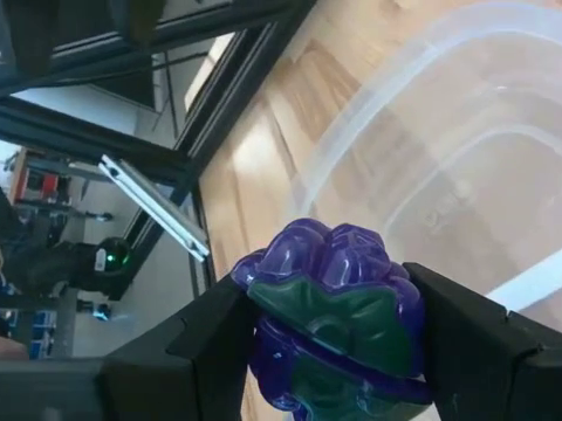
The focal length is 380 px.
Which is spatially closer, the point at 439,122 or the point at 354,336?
the point at 354,336

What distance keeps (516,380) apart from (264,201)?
0.283 metres

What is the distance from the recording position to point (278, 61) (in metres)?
0.372

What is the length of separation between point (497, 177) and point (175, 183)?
1.172 feet

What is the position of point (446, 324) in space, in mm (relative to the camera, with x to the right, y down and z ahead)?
(36, 24, 80)

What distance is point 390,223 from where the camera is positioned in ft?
0.710

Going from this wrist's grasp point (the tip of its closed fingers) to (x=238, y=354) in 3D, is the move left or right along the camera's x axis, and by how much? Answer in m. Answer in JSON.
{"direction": "left", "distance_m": 0.024}

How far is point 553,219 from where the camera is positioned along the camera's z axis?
15.0 centimetres

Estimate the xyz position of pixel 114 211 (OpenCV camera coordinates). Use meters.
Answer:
(-1.569, 0.006, 3.639)

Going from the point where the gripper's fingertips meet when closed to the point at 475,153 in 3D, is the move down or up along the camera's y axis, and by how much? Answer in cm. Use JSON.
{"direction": "up", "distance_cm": 4.7}

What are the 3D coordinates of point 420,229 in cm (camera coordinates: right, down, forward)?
(7.4, 1.0, 19.9)

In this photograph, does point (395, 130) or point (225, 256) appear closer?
point (395, 130)

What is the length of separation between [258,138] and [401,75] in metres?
0.205

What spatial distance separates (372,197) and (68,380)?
212 millimetres

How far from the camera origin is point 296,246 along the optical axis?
0.083m

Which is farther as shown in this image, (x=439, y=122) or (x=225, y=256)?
(x=225, y=256)

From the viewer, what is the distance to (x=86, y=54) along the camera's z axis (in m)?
0.326

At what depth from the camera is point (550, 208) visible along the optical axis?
15.1 cm

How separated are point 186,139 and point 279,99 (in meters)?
0.156

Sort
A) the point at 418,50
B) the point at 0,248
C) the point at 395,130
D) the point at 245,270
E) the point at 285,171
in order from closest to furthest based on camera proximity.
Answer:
the point at 245,270 → the point at 418,50 → the point at 395,130 → the point at 285,171 → the point at 0,248

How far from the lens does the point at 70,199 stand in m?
3.741

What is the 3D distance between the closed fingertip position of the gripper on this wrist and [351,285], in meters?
0.030

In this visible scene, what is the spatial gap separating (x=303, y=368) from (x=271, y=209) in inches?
9.77

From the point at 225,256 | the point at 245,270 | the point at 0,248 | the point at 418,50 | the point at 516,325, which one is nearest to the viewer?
the point at 516,325

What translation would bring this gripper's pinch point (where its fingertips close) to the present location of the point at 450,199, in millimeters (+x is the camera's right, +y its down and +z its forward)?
(71, -25, 80)

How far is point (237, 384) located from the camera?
3.48 inches

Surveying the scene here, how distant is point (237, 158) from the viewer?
395 mm
